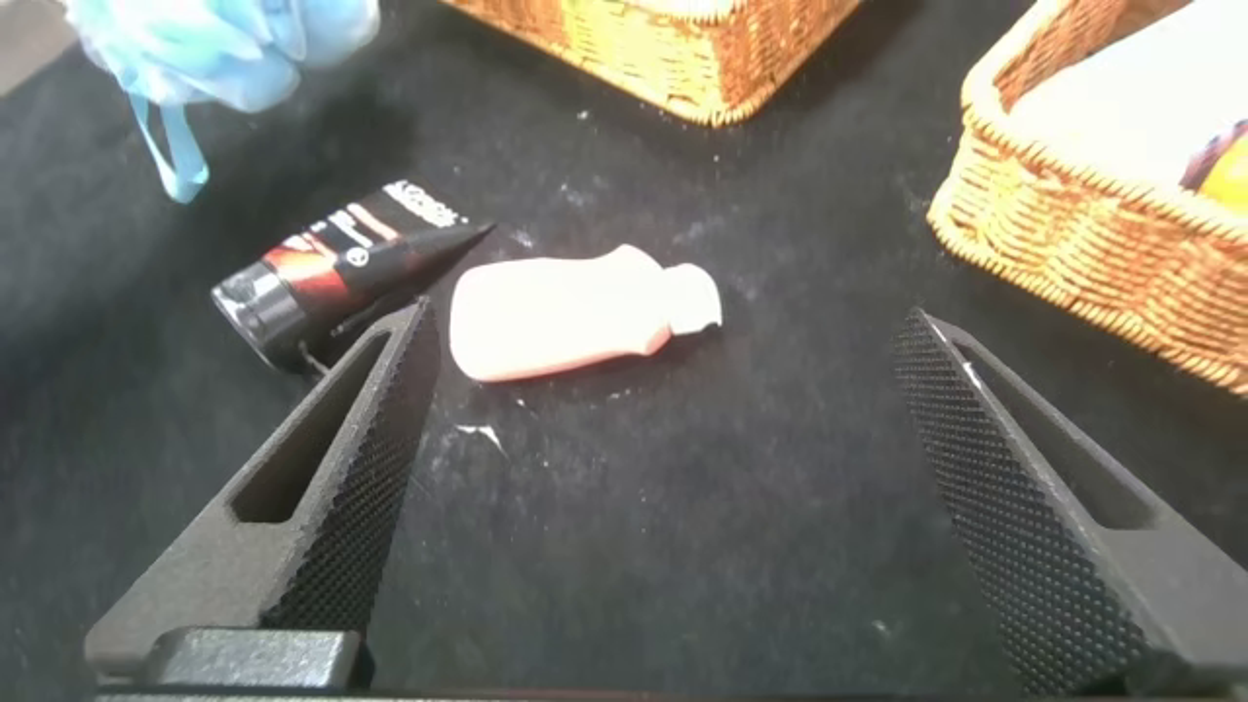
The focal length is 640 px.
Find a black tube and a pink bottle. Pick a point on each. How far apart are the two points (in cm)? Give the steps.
Black tube: pixel (342, 273), depth ≈ 30.5 cm
Pink bottle: pixel (576, 311), depth ≈ 26.9 cm
Gap across the image ≈ 11.8 cm
Depth gap = 30.5 − 26.9 = 3.6 cm
Total distance = √(gap across the image² + depth gap²) = √(11.8² + 3.6²) = 12.3 cm
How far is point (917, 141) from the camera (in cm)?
29.6
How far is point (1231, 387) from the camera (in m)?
0.22
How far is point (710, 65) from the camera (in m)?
0.30
